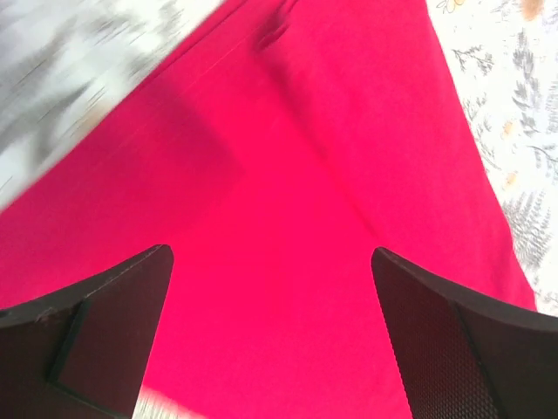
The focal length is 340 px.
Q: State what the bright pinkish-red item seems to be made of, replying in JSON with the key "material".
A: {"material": "fabric"}
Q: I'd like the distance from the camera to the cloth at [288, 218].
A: 9.8 in
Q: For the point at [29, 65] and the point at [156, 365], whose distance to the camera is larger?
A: the point at [156, 365]
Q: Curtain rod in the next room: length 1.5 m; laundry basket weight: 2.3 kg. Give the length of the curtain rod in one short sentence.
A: The curtain rod is 1.5 m long.
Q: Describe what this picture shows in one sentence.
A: A bright pinkish-red cloth lies spread over a pale patterned surface, with two dark gripper fingers reaching in from the bottom corners.
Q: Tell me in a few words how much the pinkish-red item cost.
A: Can't tell from the photo.
